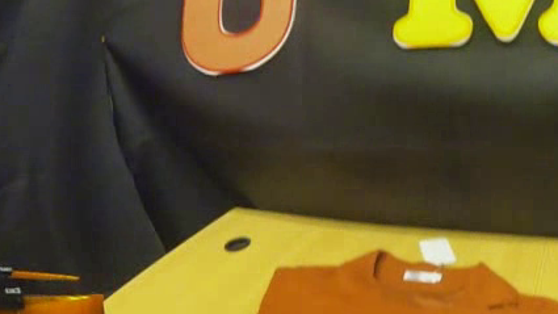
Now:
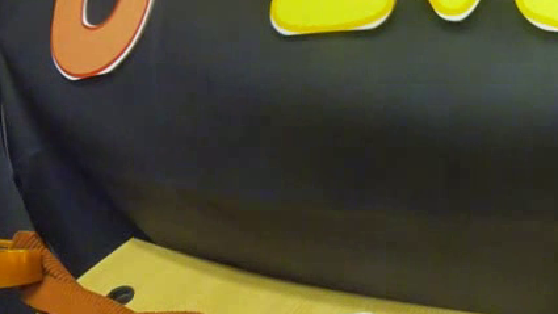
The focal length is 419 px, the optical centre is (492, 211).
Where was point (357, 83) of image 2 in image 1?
[450, 78]
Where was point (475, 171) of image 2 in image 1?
[521, 128]
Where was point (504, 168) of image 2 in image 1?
[537, 125]
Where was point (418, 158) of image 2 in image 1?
[486, 121]
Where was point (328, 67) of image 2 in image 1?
[431, 68]
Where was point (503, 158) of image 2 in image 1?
[536, 119]
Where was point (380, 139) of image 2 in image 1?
[463, 111]
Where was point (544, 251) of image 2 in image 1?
out of view
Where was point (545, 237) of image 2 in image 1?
out of view
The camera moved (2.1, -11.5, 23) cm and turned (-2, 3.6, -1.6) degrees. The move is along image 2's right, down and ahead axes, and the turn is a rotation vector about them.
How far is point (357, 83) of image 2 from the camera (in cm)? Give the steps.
In image 1: (450, 78)
Lens distortion: too large to triangulate
Depth by eye ≈ 31.2 cm
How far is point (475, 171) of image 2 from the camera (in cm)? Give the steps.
In image 1: (521, 128)
Lens distortion: too large to triangulate
Depth by eye ≈ 34.4 cm
